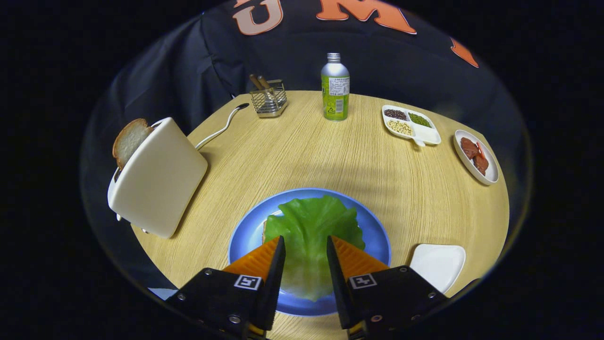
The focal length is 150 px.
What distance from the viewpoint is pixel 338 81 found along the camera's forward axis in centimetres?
25.9

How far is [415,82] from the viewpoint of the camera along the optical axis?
34.8 centimetres

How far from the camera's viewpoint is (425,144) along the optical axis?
276 mm

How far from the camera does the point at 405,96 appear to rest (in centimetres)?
42.3

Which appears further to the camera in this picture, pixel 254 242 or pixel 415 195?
pixel 415 195

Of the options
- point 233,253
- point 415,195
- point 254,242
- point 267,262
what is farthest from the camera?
point 415,195

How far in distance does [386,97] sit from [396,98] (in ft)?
0.135

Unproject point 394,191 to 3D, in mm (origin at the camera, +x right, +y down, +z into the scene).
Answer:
(147, 29, 225)

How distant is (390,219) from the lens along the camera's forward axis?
199mm

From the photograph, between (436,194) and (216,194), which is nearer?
(436,194)

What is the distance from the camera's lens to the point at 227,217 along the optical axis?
23.2 centimetres

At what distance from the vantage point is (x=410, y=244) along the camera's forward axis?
0.166 meters

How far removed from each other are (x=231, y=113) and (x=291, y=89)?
14.64 inches

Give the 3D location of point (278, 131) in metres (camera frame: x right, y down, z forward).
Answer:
(-0.068, -0.129, 0.366)

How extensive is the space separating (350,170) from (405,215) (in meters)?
0.129

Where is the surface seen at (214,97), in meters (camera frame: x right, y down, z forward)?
(-0.548, -0.543, 0.698)

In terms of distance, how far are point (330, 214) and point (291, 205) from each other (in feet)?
0.169

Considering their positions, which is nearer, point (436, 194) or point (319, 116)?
point (436, 194)

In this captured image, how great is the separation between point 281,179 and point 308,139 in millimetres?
124

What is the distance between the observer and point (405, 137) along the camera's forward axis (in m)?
0.288

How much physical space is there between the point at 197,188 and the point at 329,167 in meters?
0.284

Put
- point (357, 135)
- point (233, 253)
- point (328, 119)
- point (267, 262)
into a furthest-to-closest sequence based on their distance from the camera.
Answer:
point (328, 119), point (357, 135), point (233, 253), point (267, 262)

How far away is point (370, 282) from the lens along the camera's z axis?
0.190 ft
